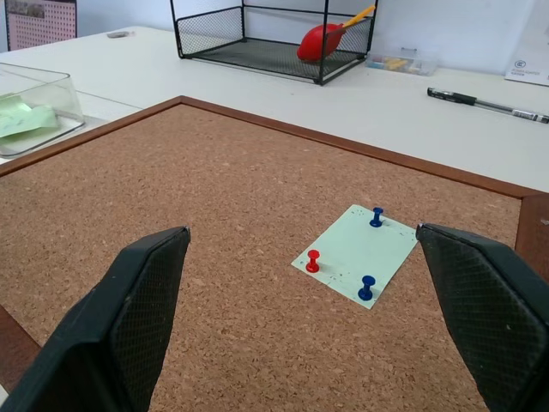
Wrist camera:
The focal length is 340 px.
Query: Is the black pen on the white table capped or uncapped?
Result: I can't tell for certain.
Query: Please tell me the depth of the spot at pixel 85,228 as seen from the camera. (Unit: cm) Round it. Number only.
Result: 22
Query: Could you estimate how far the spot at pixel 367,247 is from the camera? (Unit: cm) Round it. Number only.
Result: 21
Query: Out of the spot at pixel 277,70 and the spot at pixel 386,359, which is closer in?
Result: spot at pixel 386,359
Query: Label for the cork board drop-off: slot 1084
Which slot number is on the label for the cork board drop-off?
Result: The label gives slot 1084.
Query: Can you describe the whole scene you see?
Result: A wood-framed cork board lies on a white table between your two dark gripper fingers, with a pale green paper held on it by one red and two blue push pins. Behind it are a black wire mesh tray with a red and yellow object, a black pen and a small clear container. A clear holder with green paper sits off to the left.
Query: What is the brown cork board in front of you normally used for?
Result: It is normally used for pinning up notes and papers.
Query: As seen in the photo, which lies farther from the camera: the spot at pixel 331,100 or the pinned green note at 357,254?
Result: spot at pixel 331,100
